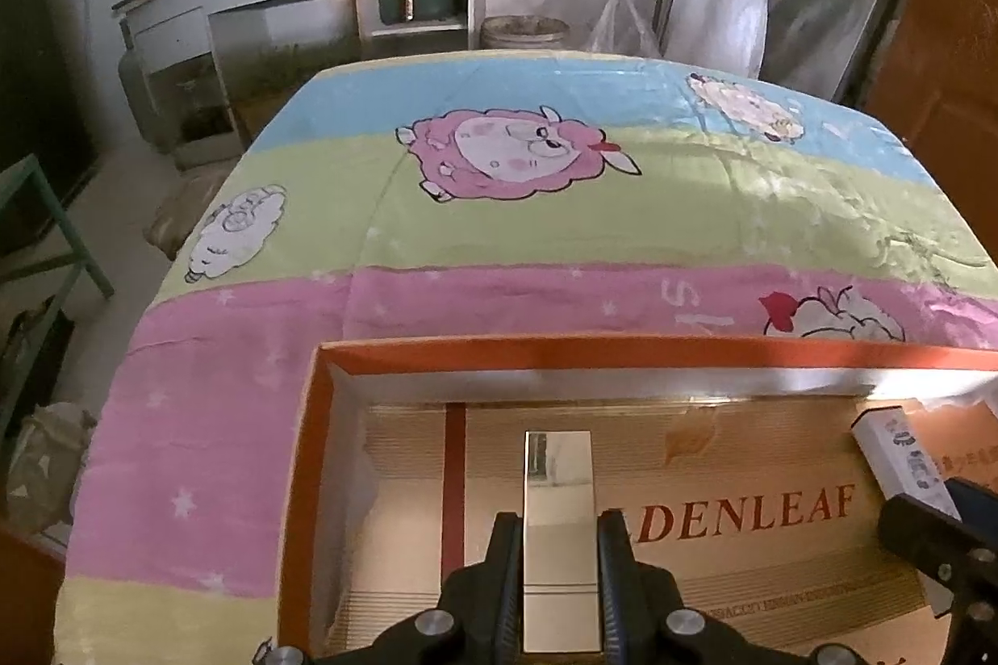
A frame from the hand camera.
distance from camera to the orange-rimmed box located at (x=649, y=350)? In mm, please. The depth is 140 millimeters.
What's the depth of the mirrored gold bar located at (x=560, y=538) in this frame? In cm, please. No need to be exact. About 11 centimeters.
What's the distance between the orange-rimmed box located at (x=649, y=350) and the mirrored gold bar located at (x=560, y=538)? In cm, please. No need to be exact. About 6 centimeters, straight-line.
